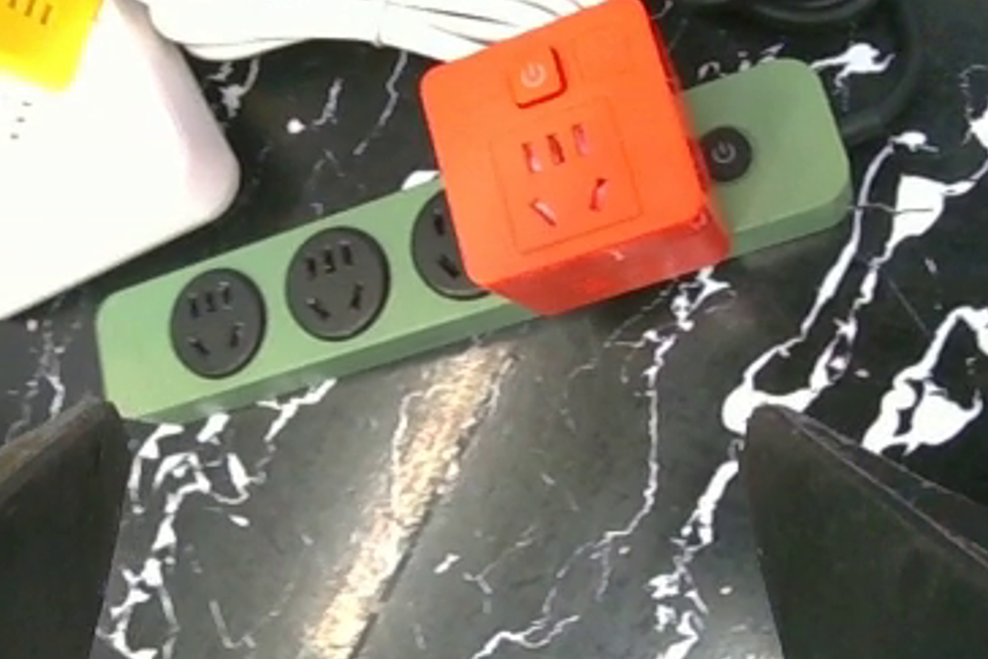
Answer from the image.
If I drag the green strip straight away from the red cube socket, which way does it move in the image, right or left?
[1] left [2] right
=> 1
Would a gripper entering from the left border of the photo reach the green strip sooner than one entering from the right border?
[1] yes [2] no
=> 1
